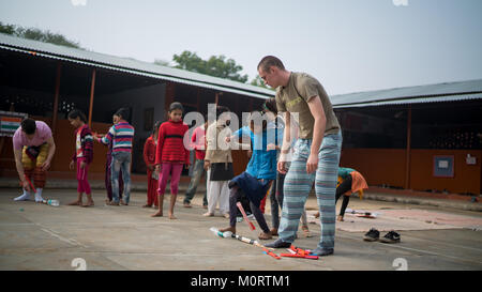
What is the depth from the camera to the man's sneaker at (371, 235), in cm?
434.0
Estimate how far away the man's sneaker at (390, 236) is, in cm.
430.5
